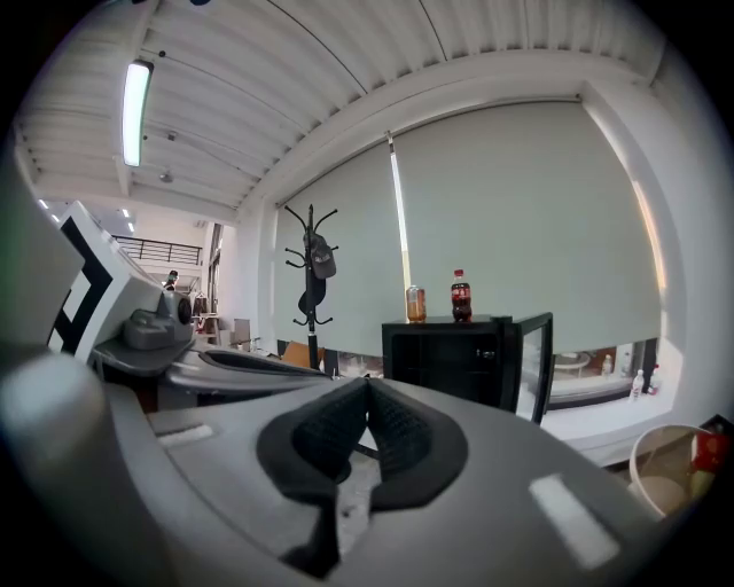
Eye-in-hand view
Query: how far away is the spot at pixel <414, 291> from the camera in this shot
Measure in cm.
Result: 56 cm.
Query: For this photo, is the spot at pixel <453, 352> or the spot at pixel <494, 253> closer to the camera?
Result: The spot at pixel <453, 352>.
Query: Q: distance between the spot at pixel <414, 291> and the spot at pixel <343, 181> in cm?
Result: 146 cm.
Query: Which has more distance from the camera: the spot at pixel <267, 286> or the spot at pixel <362, 365>?
Result: The spot at pixel <267, 286>.
Query: camera distance: the spot at pixel <343, 181> less than the spot at pixel <257, 200>?
Result: Yep.
